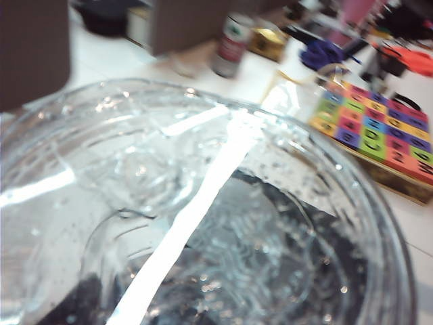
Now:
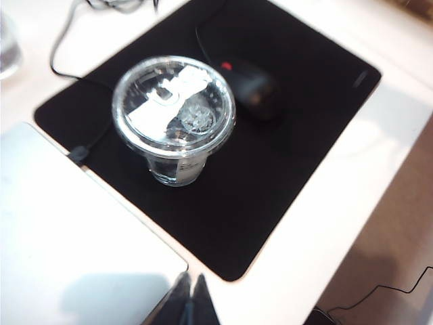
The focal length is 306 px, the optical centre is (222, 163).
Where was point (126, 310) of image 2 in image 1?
out of view
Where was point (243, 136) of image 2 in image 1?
out of view
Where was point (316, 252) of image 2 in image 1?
out of view
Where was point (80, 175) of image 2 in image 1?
out of view
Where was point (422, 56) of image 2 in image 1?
[417, 228]
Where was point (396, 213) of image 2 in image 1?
out of view
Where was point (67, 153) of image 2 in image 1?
out of view
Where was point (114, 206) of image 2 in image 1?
out of view
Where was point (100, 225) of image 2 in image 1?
out of view
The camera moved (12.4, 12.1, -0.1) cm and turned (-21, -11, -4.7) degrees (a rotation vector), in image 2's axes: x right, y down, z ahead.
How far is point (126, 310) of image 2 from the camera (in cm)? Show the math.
In image 1: out of view, so can't triangulate
Depth by eye: about 26.1 cm
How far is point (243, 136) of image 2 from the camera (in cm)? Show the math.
In image 1: out of view, so can't triangulate
Depth by eye: about 36.5 cm
